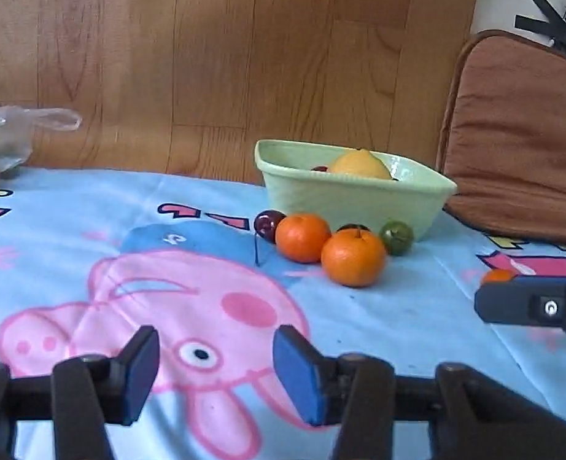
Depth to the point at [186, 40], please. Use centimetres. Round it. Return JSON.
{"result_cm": 48}
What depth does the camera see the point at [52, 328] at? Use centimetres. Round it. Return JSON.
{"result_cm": 20}
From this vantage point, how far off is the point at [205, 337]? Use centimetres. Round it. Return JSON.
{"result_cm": 22}
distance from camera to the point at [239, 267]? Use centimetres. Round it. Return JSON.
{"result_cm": 29}
